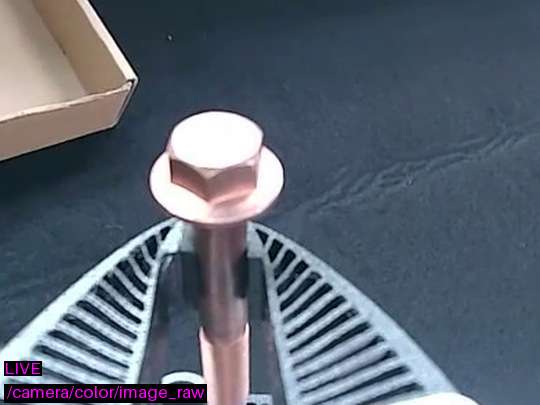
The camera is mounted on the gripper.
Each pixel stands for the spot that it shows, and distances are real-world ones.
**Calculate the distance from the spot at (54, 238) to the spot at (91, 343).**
Approximately 8.8 inches

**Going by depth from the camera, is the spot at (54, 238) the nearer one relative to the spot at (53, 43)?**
Yep

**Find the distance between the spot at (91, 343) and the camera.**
Approximately 3.6 inches

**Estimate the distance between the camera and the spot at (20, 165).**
Approximately 12.3 inches

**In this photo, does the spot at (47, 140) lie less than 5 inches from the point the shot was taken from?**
Nope

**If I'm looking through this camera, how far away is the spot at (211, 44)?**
Approximately 16.3 inches

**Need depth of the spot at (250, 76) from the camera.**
Approximately 16.3 inches

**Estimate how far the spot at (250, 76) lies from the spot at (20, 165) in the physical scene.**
Approximately 6.4 inches

